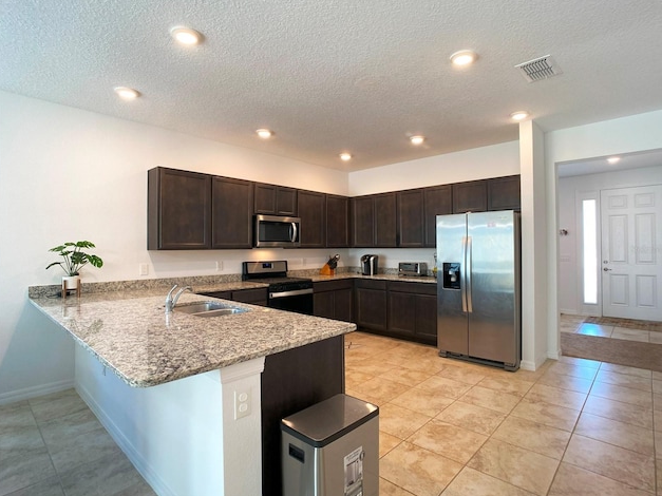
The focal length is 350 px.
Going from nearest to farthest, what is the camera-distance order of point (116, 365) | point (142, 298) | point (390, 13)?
point (116, 365) < point (390, 13) < point (142, 298)

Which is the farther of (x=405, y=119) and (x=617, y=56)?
(x=405, y=119)

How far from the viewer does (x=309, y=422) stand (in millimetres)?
1478

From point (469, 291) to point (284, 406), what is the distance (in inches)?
112

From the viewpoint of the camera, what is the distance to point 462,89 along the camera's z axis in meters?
2.92

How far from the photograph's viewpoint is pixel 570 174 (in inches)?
249

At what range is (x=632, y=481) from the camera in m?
1.93

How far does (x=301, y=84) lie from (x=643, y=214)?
245 inches

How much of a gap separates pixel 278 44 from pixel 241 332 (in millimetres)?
1819

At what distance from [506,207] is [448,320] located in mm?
1518

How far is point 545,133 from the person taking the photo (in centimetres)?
405

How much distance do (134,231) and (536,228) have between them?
4.24m

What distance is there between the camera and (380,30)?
6.97 feet

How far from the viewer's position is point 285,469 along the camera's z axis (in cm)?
149

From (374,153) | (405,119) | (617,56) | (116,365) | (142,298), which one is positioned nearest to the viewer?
(116,365)

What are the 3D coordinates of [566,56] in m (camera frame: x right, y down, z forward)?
(1.64, -1.33, 2.44)

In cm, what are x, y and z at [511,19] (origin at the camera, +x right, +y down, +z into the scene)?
(105, -133, 203)

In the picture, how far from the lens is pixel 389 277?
16.8 feet

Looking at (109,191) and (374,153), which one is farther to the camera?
(374,153)

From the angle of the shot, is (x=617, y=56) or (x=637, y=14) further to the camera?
(x=617, y=56)

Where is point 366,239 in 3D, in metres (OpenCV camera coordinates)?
(0.57, -0.14, 5.54)

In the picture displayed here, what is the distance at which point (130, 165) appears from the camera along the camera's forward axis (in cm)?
363

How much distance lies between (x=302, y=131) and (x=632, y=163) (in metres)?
5.32
